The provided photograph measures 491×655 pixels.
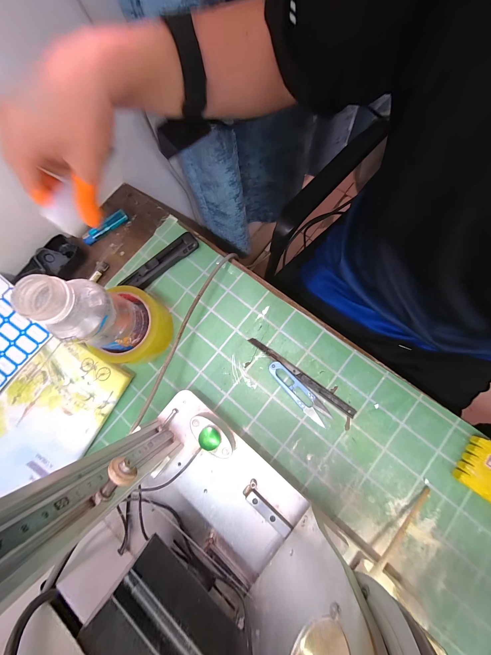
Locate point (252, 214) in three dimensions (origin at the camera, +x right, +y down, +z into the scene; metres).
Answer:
(0.024, -0.373, 0.720)

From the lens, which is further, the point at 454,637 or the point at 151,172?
the point at 151,172

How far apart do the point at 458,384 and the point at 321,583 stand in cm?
34.1

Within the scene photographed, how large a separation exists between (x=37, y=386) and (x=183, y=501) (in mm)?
251

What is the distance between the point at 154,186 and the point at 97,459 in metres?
0.473

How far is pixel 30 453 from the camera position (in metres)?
0.285

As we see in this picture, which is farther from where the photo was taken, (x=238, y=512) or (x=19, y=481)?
(x=19, y=481)

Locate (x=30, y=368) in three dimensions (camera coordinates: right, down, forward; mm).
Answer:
(-304, 58, 307)

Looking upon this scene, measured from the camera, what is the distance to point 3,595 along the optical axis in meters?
0.085

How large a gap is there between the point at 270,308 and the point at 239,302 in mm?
48

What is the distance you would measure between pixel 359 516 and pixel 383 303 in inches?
11.28

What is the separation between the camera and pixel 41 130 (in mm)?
187

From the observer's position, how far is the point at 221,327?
31.5 cm

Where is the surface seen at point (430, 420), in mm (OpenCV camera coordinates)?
(235, 117, 275)

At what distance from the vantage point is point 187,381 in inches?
11.91

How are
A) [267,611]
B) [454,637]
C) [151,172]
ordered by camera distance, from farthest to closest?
[151,172], [454,637], [267,611]

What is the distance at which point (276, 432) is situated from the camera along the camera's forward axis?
0.283 meters

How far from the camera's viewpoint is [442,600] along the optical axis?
240 millimetres

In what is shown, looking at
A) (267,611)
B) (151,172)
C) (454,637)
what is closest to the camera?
(267,611)

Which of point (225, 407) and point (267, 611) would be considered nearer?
point (267, 611)

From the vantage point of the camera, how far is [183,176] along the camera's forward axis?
0.429m

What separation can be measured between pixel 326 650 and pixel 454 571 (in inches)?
8.65

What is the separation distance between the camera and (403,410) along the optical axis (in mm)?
278
